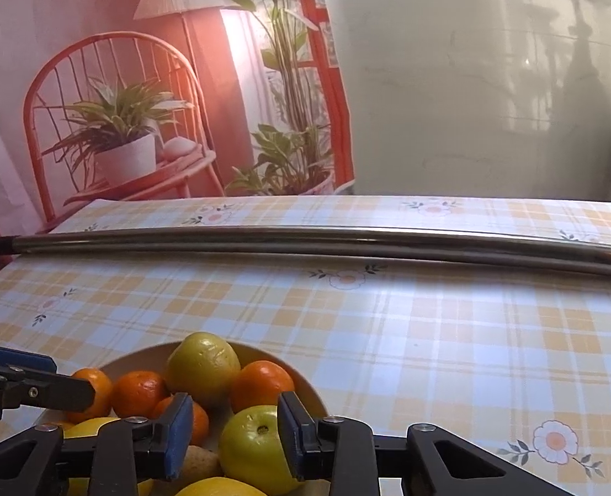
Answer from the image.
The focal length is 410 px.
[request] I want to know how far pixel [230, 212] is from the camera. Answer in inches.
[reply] 20.3
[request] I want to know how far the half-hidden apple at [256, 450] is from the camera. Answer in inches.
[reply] 6.5
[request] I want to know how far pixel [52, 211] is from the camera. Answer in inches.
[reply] 28.1
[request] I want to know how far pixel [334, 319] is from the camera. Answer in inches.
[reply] 12.1
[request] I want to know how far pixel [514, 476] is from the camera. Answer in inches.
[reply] 2.5
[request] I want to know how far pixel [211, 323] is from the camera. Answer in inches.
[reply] 12.7
